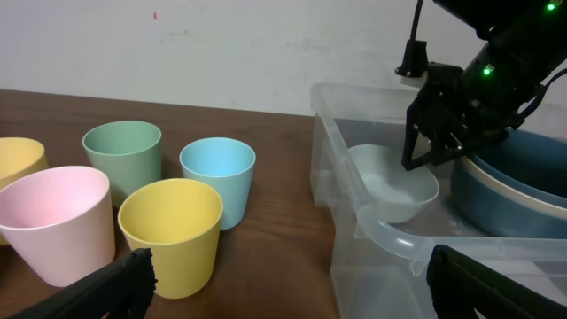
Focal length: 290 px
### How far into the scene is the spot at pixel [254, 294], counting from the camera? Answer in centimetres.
26.5 cm

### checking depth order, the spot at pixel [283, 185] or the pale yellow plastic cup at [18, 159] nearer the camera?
The pale yellow plastic cup at [18, 159]

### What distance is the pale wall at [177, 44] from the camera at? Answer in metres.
0.541 m

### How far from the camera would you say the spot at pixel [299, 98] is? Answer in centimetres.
60.0 cm

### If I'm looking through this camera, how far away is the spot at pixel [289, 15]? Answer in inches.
20.3 in

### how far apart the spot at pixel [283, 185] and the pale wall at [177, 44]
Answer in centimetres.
35.0 cm

